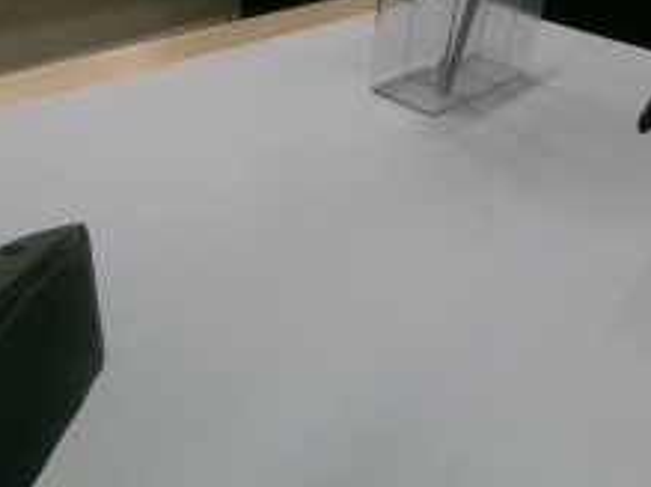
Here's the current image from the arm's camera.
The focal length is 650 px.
- Can you see whether the point at (254, 482) or the point at (370, 19) is farther from the camera?
- Measured from the camera, the farther of the point at (254, 482) and the point at (370, 19) is the point at (370, 19).
- Can you see whether the point at (138, 345) or the point at (646, 138) is farther from the camera?
- Measured from the camera, the farther of the point at (138, 345) and the point at (646, 138) is the point at (646, 138).
- Can you see whether the point at (405, 369) or the point at (503, 476) is farther from the camera?
- Measured from the camera, the farther of the point at (405, 369) and the point at (503, 476) is the point at (405, 369).
- Based on this photo, what's the distance between the point at (646, 138) and the point at (254, 482)?
- Taking depth into account, the point at (646, 138) and the point at (254, 482) are 347 mm apart.
- does the camera sit more than 400 mm from the point at (497, 354)
Reply YES or NO.
- NO
- Calculate the distance from the point at (405, 369) to the point at (503, 476).
- The actual distance between the point at (405, 369) and the point at (503, 476) is close to 51 mm.
